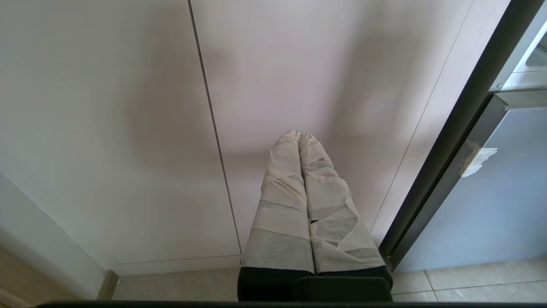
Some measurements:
Input: Has the spot at (488, 170) got more than 34 inches of space between it and the camera? (Y/N)
Output: N
Input: How far is the beige cabinet doors @ (128, 107) located from the spot at (488, 170)? [inches] Digits only.
Output: 31.8
Input: Checking: how far is the spot at (153, 249) from my camera right now? [inches] Digits only.
Output: 36.4
Input: The beige cabinet doors @ (128, 107) — depth? [inches] Digits only.
Output: 21.0
